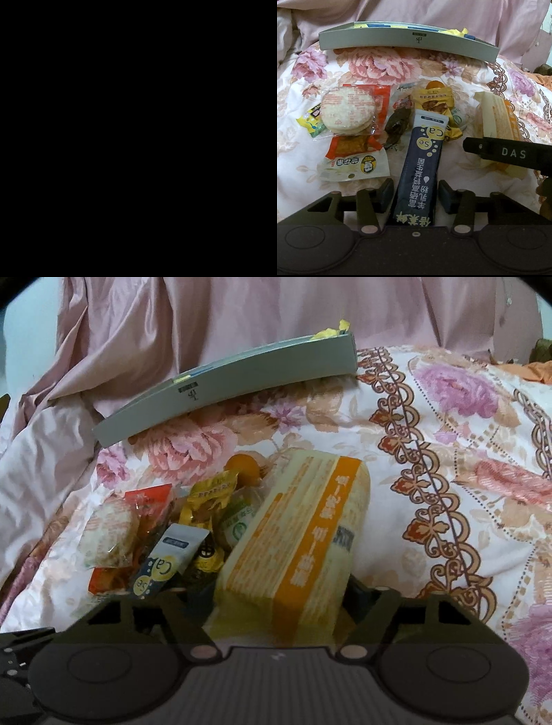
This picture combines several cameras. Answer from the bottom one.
The yellow-orange pack at [297, 539] to pixel [435, 480], how far in m? Digits only.
=> 0.124
Does pixel [435, 480] lie farther from the camera than the yellow-orange pack at [297, 539]? Return a boolean.
=> true
Give the depth of pixel [358, 568] relative to the camera. I need it in m. Digits only.
=> 0.146
How far is pixel [284, 481] from me, looking through this camera in m? Digits only.
=> 0.149
What's the camera depth reading for pixel [274, 560] in m? Digits only.
=> 0.111
